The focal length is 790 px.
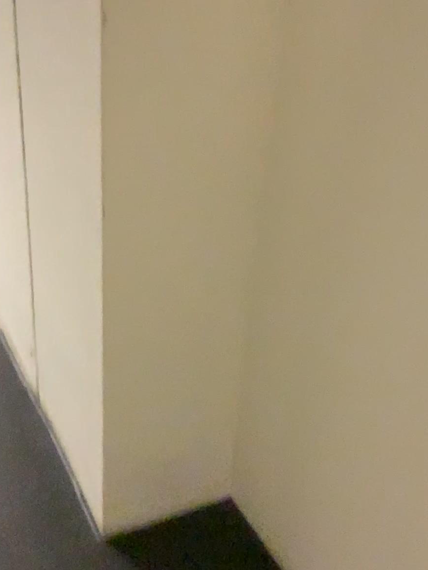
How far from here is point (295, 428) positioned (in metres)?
0.89

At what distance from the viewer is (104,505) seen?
97cm

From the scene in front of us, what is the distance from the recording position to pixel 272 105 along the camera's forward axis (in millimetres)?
797

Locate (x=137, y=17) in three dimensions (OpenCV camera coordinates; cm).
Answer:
(-7, -23, 68)

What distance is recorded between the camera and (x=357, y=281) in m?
0.74

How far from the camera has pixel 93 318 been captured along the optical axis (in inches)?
34.2

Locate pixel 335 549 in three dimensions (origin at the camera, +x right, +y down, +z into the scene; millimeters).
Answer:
(131, 286, 864)

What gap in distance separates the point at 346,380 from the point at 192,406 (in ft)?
0.78

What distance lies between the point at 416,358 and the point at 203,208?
271 mm

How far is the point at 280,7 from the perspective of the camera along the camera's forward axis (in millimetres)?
750

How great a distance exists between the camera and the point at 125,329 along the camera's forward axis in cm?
84

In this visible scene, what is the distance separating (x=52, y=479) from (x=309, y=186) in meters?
0.58

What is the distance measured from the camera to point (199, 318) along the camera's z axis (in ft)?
2.93

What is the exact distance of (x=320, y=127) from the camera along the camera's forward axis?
74 centimetres

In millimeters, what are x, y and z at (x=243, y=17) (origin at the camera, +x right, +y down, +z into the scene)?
(27, -248, 727)
